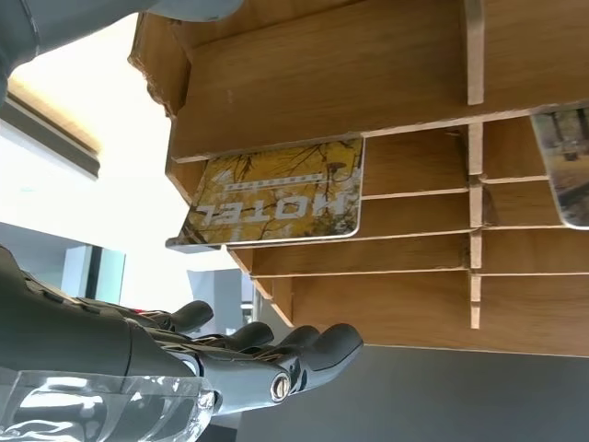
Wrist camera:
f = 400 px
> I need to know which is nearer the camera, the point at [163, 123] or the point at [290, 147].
the point at [290, 147]
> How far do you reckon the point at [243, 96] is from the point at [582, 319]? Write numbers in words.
nineteen centimetres
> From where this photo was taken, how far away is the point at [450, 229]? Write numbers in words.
sixteen centimetres
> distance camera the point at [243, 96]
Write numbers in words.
fifteen centimetres
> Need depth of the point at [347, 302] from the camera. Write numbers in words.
twenty-four centimetres
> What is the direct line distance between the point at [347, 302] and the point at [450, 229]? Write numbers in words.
ten centimetres
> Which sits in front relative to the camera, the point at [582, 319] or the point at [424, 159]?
the point at [424, 159]
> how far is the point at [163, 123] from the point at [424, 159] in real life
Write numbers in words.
twenty centimetres
